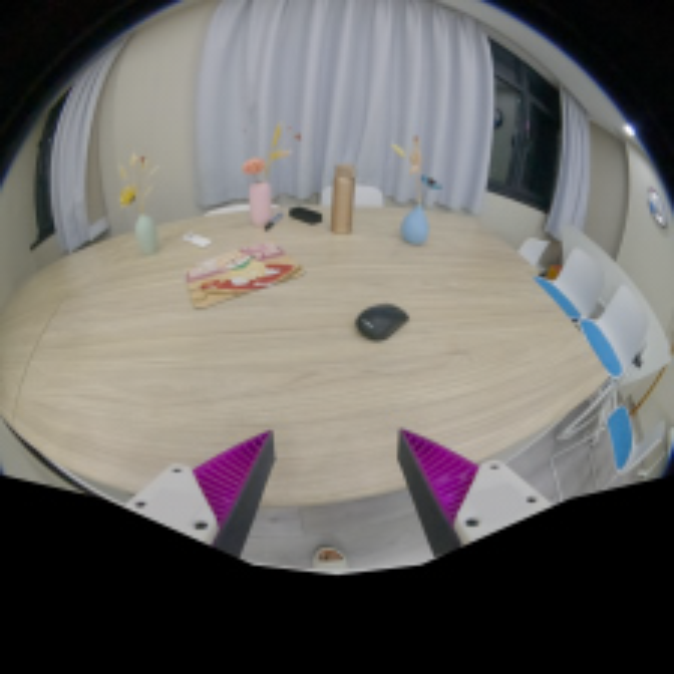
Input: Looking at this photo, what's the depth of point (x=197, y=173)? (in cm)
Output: 102.2 cm
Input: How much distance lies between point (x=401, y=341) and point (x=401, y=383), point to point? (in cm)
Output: 9.1 cm
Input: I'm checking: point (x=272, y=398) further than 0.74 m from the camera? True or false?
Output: false
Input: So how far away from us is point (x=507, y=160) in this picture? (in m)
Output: 1.300 m
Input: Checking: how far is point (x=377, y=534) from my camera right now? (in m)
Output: 0.801 m
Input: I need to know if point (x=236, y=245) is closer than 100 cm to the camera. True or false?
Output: true
